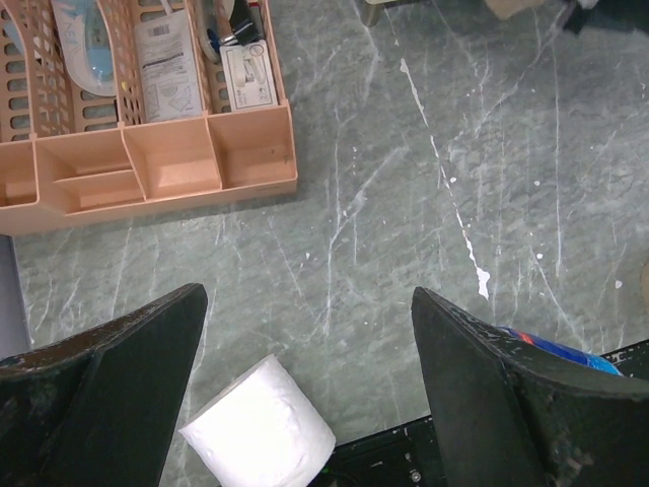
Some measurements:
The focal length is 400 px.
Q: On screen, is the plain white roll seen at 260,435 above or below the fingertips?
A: below
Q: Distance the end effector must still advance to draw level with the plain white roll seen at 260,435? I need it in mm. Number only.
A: 10
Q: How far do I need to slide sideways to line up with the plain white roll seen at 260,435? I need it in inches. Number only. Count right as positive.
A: -2.1
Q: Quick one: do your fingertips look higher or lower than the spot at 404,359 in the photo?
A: higher
